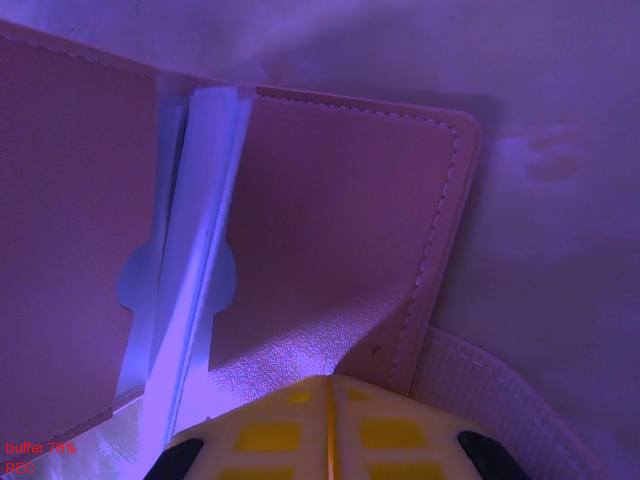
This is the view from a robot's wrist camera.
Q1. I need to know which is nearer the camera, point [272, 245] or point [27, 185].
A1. Point [27, 185].

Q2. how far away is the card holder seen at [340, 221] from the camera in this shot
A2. 83mm.

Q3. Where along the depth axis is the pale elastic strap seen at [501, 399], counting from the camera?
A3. 71mm.

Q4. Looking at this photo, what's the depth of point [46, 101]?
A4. 67mm.

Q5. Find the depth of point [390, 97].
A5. 81mm.

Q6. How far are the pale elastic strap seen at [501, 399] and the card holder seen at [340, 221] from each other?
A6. 46mm.

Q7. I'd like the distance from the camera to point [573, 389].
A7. 66mm.

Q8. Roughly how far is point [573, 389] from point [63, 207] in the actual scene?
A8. 100mm.

